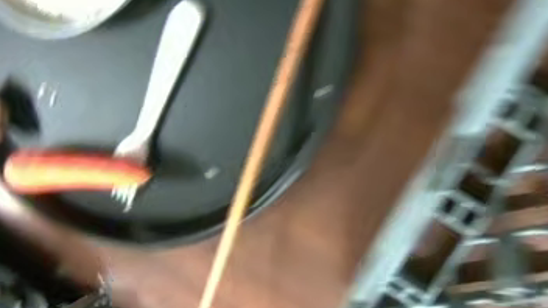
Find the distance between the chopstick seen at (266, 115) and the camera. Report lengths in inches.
around 12.9 inches

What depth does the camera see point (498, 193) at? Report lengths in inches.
around 11.2 inches

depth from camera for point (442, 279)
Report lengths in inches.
around 12.2 inches

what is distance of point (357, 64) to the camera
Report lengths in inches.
around 12.6 inches

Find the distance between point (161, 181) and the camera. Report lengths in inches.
around 15.4 inches

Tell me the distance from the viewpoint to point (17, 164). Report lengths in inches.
around 16.2 inches

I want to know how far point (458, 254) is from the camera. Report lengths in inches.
around 11.9 inches

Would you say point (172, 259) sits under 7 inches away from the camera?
no

